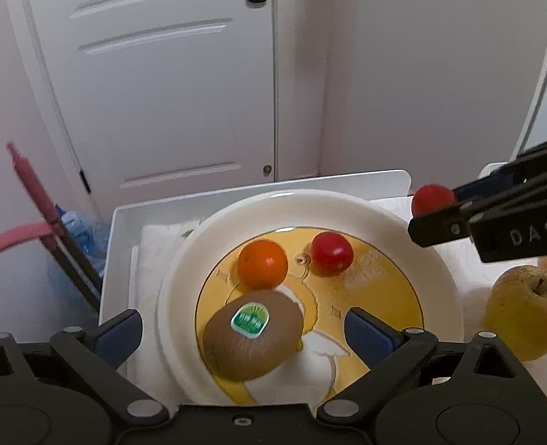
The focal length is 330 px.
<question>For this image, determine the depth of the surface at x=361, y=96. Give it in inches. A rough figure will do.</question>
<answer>36 inches</answer>
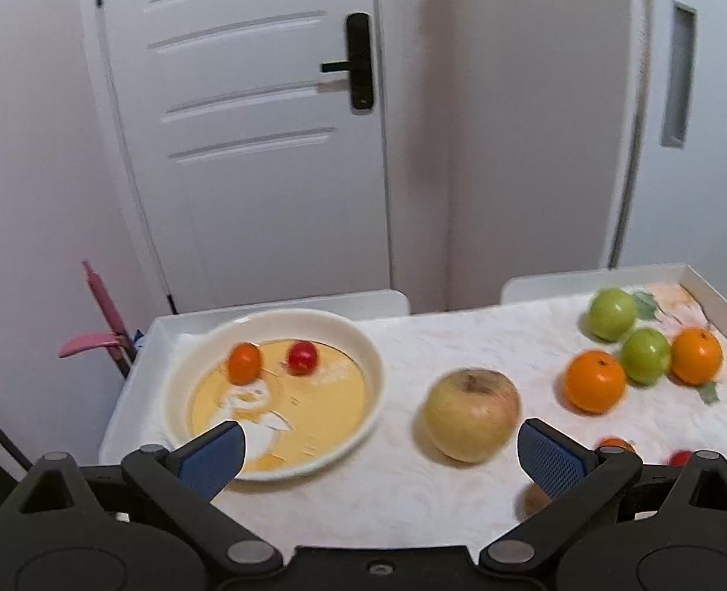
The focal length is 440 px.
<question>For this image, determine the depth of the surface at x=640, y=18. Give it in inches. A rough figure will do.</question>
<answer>14 inches</answer>
